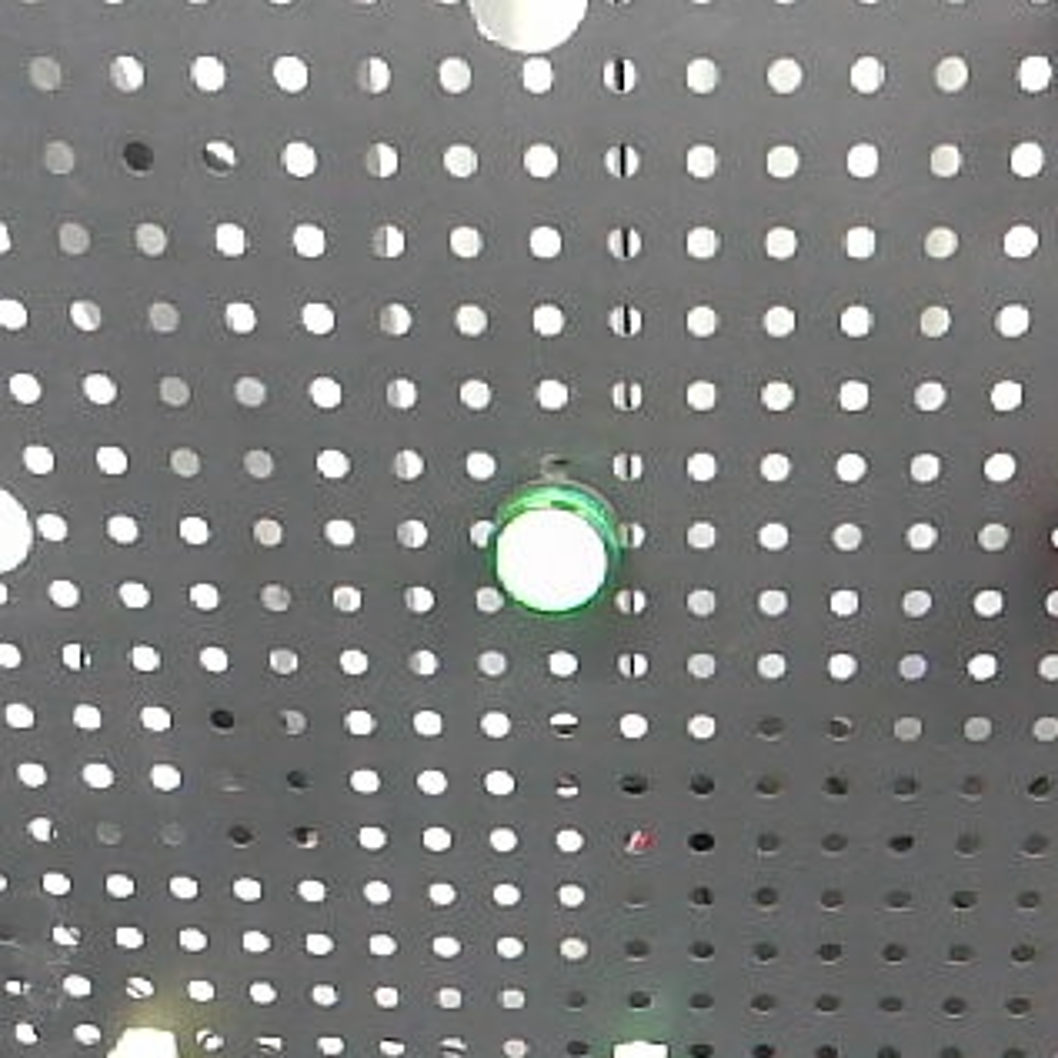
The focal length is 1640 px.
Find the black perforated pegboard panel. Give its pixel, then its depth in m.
(478, 685), 0.375 m
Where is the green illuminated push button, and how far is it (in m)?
(555, 549), 0.346 m
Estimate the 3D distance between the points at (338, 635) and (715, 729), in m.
0.09
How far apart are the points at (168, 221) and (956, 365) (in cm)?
16.3
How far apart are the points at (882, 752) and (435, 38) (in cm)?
18.0
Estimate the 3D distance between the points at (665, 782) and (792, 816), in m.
0.03
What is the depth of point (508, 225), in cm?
32.9
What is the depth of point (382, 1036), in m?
0.42
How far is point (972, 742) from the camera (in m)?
0.38
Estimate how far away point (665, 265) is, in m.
0.33
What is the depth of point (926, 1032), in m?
0.41
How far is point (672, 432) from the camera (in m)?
0.35
